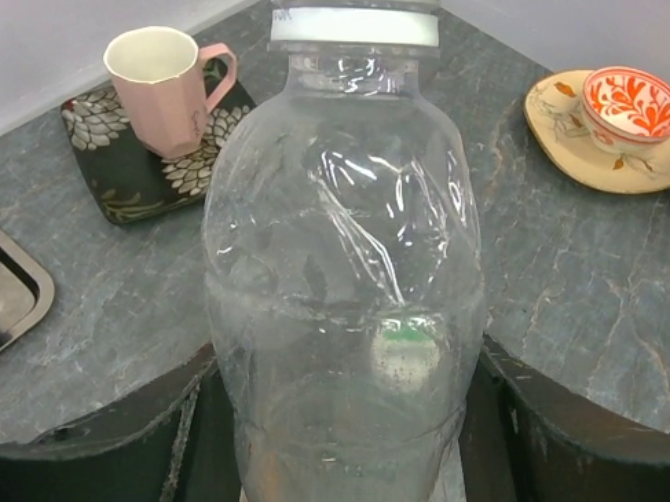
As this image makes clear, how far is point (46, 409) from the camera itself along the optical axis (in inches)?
17.54

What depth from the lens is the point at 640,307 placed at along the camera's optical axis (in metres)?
0.513

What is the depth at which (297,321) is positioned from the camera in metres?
0.089

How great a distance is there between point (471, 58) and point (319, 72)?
0.684 metres

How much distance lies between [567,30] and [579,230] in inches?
12.38

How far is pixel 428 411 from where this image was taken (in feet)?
0.307

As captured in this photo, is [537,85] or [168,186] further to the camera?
[537,85]

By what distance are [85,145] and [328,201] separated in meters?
0.567

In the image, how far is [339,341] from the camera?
3.47 inches

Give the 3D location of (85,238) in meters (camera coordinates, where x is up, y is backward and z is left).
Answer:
(0.012, -0.538, 0.243)

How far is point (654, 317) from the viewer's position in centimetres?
50.8

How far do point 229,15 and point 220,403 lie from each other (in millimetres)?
740

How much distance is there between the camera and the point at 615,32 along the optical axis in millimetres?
668

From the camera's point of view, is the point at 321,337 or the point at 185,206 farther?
the point at 185,206

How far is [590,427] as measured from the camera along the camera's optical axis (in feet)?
0.247

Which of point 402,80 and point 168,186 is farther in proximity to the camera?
point 168,186

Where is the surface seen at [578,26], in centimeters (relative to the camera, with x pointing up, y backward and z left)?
(29.6, -69.7, -32.1)

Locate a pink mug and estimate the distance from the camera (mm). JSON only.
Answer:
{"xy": [164, 85], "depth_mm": 490}

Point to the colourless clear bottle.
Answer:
(343, 290)
